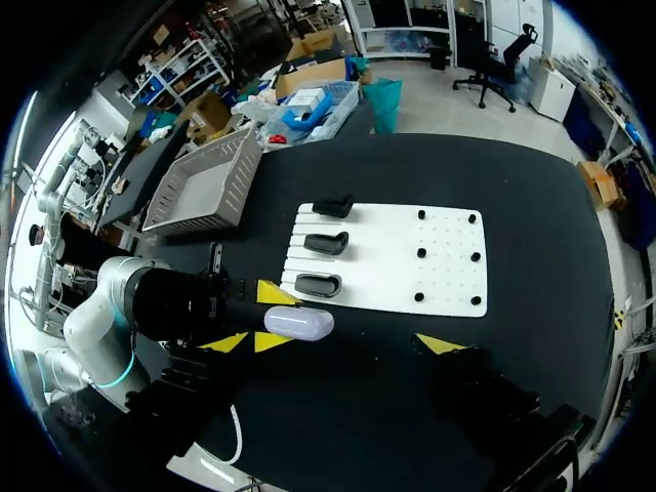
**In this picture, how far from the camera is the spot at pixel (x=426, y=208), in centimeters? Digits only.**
29.8

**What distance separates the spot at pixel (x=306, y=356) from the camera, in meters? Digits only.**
0.283

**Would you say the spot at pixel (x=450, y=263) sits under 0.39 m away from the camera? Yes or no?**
Yes.

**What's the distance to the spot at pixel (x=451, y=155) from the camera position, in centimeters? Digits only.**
32.9

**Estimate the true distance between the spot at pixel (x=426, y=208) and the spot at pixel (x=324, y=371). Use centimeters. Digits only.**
27.9

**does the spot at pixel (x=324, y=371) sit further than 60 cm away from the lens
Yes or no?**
No.

